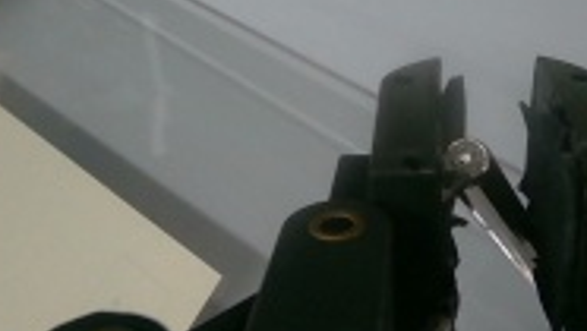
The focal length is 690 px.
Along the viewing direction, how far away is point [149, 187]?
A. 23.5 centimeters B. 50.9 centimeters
A.

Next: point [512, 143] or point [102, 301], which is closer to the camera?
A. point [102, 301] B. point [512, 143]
B.

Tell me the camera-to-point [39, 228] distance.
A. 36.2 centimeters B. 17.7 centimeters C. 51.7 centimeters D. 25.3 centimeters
D.

